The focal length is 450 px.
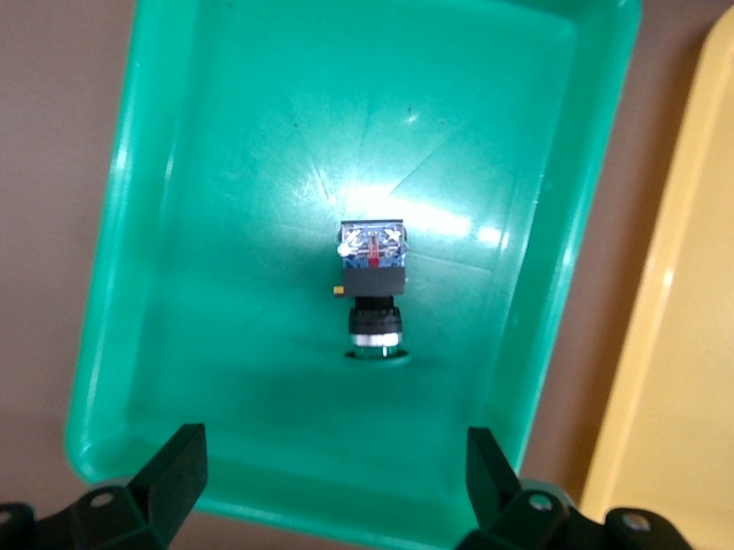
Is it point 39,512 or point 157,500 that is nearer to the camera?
point 157,500

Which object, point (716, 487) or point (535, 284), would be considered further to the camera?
point (716, 487)

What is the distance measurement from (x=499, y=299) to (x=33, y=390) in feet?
0.942

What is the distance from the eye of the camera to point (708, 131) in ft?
0.755

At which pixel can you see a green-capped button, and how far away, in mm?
(374, 288), 231 mm

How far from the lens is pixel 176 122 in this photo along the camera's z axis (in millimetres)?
252

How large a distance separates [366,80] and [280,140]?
0.195 feet

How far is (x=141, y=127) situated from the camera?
0.235 metres

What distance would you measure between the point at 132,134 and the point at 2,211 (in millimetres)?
101

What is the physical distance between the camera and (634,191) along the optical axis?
0.256 m

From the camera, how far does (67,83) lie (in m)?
0.251

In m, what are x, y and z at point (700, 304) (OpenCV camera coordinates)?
(0.196, 0.016, 0.261)

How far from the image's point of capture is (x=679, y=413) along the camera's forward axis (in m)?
0.267

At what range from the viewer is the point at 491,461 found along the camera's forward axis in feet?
0.406

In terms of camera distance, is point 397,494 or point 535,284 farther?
point 397,494

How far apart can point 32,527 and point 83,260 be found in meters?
0.196

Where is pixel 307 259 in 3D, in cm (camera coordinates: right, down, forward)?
(-3.6, -1.0, 26.0)

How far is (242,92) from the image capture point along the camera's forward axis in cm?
25.1
